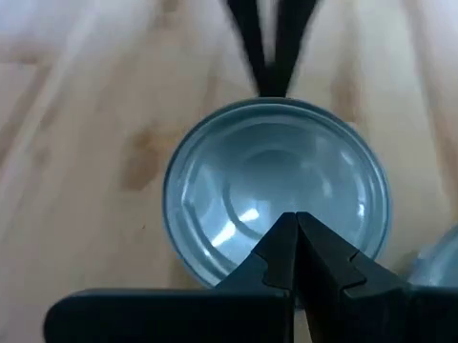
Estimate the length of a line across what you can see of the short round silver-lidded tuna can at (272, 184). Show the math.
Physical size ≈ 8.4 cm
Opposite edges: (163, 204), (380, 166)
Size in the image = √((380 - 163)² + (204 - 166)²) = 220 px
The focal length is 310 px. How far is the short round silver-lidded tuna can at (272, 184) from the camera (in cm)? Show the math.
Depth = focal length · physical size / size in the image = 310 · 8.4 / 220 = 11.8 cm
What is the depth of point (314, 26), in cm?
20.9
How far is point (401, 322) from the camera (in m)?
0.038
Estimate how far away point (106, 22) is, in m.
0.197
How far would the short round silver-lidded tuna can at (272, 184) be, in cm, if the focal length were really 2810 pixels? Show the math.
Depth = focal length · physical size / size in the image = 2810 · 8.4 / 220 = 107.3 cm
